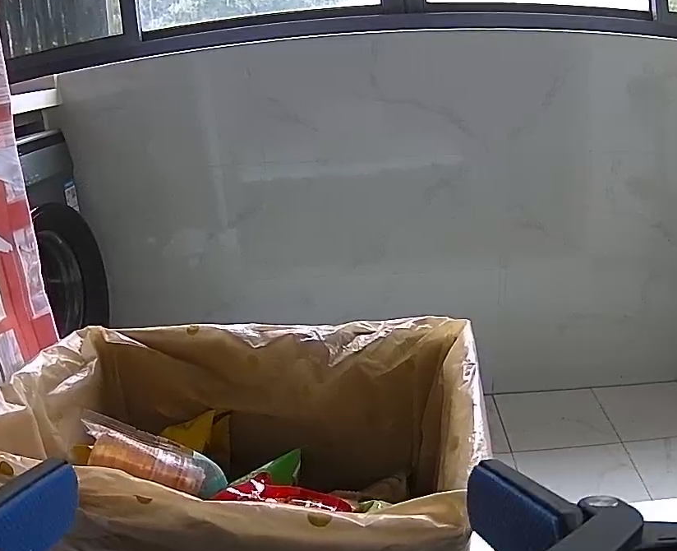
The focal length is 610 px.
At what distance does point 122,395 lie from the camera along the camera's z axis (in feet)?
1.555

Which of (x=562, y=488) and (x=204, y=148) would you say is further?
(x=204, y=148)

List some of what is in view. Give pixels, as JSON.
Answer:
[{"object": "glossy red packet", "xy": [282, 496]}]

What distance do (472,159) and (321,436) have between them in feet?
3.841

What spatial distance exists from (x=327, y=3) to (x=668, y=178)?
1.016m

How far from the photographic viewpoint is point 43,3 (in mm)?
1556

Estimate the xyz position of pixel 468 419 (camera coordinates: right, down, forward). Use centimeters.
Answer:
(7.0, 7.5, 31.3)

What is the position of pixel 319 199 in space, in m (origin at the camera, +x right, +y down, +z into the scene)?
(-0.047, -0.192, 1.540)

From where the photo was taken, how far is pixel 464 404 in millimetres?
329

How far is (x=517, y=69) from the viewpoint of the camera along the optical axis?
140.8 cm

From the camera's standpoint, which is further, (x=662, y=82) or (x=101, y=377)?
(x=662, y=82)

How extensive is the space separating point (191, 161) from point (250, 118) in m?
0.189

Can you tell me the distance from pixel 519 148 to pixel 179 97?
33.82 inches

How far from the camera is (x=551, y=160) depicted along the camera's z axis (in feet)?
4.848

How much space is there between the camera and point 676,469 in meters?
1.268

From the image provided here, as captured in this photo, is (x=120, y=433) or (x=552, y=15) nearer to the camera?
(x=120, y=433)

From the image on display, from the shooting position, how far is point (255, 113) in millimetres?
1475

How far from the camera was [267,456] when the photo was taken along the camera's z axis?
461 millimetres
